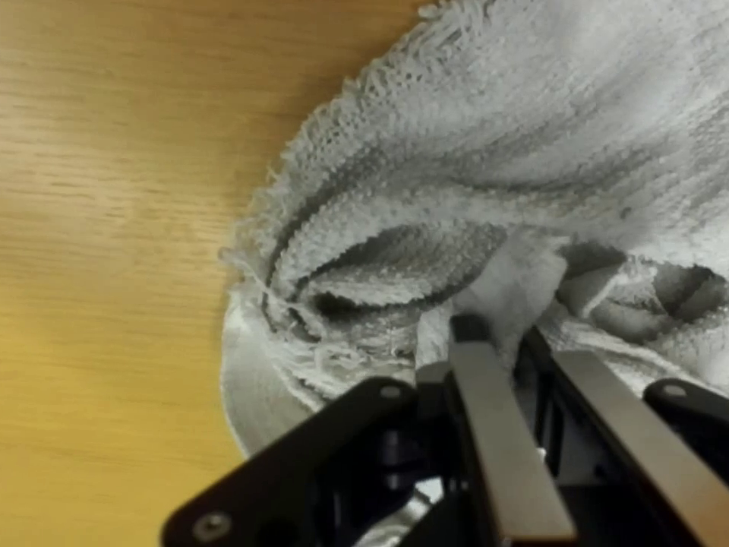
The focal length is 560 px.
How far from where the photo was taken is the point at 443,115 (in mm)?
155

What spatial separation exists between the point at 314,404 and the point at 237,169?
0.268 ft

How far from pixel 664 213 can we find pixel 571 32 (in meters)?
0.054

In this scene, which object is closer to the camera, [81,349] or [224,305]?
[224,305]

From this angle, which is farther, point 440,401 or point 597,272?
point 597,272

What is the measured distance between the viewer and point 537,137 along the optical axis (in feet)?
0.512

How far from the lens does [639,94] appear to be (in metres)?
0.149

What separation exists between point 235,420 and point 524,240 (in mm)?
120

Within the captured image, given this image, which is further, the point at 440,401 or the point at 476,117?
the point at 476,117

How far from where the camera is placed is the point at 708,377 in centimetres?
17.4

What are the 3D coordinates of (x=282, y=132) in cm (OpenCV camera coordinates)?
(-2.5, -4.3, 17.2)

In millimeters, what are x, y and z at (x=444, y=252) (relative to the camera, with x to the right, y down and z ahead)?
(25, -6, 170)

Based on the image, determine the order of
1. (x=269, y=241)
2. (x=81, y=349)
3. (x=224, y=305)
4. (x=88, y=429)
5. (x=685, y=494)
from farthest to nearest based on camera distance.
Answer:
1. (x=88, y=429)
2. (x=81, y=349)
3. (x=224, y=305)
4. (x=269, y=241)
5. (x=685, y=494)

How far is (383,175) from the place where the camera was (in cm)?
15.6

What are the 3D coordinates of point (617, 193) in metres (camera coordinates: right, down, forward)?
(0.068, -0.022, 0.146)

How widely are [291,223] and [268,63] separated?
4.6 cm

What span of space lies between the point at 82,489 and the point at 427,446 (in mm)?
259

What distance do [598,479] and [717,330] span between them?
0.093 meters

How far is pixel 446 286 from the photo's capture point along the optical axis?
0.172m

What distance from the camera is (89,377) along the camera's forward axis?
24.8 centimetres

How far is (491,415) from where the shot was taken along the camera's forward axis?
0.102 m

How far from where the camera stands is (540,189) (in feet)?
0.505

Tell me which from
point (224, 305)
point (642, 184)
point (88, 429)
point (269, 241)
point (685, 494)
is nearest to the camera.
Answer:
point (685, 494)
